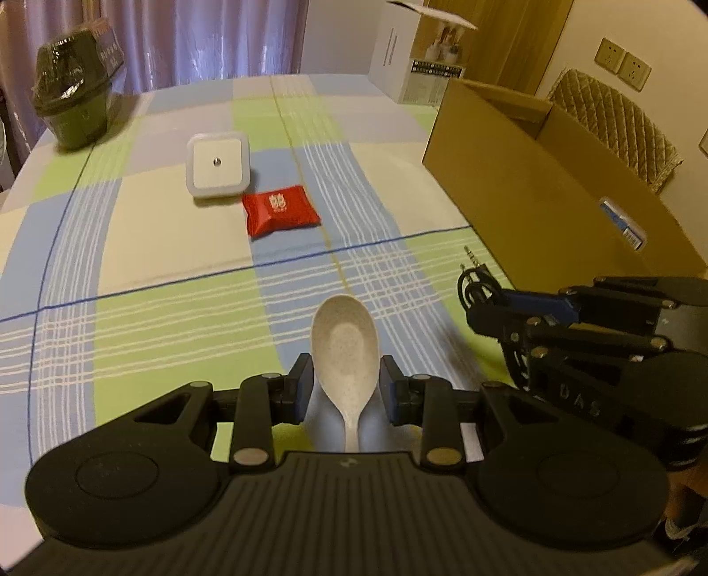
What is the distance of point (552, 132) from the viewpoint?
398 mm

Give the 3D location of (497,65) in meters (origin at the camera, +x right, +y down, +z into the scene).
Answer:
(0.396, -0.580, 0.677)

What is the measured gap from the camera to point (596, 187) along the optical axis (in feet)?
1.160

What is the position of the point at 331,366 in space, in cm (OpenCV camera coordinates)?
(-0.8, 4.0, 15.5)

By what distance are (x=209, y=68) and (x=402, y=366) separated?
145.3 centimetres

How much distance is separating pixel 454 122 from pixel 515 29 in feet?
2.055

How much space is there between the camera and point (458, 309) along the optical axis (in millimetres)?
279

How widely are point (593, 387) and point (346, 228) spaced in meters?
0.260

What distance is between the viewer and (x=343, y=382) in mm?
153

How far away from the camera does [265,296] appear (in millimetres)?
255

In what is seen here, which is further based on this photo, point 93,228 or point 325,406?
point 93,228

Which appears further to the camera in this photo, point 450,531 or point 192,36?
point 192,36

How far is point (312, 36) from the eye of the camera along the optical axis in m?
1.025

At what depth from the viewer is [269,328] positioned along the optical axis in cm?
24.0

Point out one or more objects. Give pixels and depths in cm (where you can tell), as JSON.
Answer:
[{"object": "red snack packet", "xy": [278, 210], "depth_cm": 28.9}, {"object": "dark green lidded bowl", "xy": [73, 105]}, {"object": "white square night light", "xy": [217, 162], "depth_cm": 28.9}, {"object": "beige speckled spoon", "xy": [344, 350], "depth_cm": 16.0}, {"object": "open cardboard box", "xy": [552, 177], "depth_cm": 22.7}]

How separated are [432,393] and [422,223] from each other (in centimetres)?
26.8

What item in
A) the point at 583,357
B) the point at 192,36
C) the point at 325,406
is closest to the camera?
the point at 583,357

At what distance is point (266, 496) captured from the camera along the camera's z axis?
4.9 centimetres
